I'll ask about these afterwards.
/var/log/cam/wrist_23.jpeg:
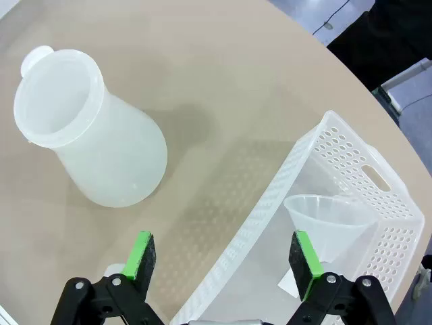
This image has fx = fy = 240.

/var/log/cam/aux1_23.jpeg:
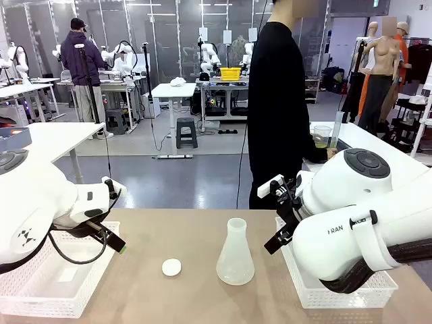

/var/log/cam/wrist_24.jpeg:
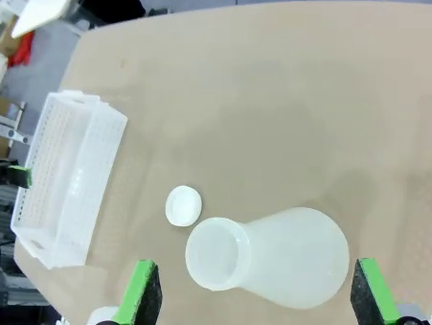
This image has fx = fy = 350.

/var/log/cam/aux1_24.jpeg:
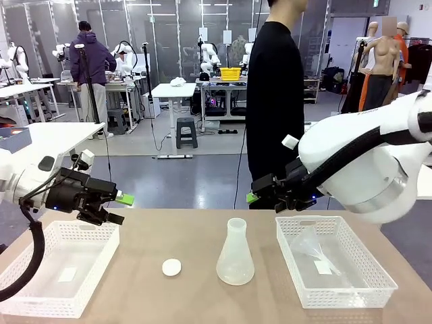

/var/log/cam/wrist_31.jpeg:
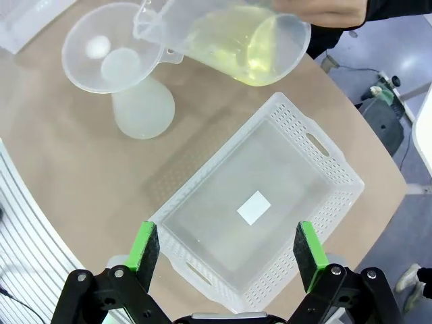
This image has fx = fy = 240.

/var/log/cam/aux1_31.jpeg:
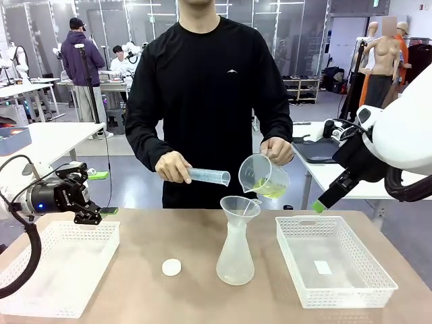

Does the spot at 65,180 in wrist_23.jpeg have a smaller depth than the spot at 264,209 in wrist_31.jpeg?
yes
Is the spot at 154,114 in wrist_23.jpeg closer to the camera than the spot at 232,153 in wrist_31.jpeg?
yes
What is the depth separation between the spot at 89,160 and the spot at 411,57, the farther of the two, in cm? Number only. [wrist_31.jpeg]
123.4
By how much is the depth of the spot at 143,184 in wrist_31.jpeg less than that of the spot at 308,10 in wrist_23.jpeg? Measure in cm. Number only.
107.3
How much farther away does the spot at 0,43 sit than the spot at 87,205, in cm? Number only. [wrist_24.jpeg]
274.1
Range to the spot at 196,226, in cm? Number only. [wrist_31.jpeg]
39.4
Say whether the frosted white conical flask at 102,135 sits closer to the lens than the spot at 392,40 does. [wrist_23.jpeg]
yes
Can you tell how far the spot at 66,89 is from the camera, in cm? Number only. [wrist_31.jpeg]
39.5
